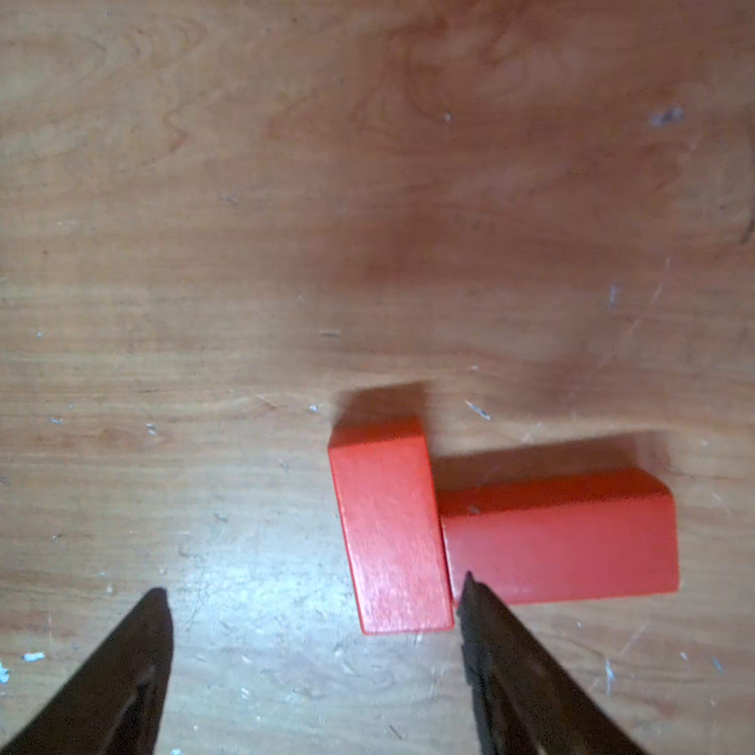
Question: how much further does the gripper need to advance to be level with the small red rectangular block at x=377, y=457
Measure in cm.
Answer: 4.0 cm

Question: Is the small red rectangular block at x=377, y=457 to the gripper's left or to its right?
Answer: right

